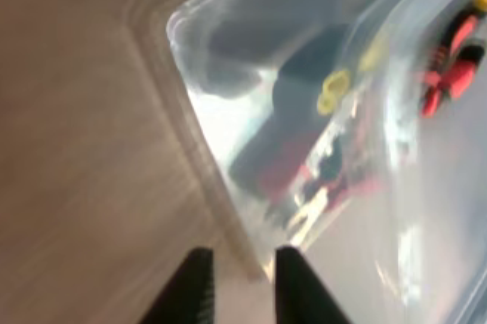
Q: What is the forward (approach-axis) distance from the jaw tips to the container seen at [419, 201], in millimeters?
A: 223 mm
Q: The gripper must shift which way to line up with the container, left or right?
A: right
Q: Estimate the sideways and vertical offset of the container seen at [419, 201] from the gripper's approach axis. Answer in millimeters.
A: right: 130 mm / down: 156 mm
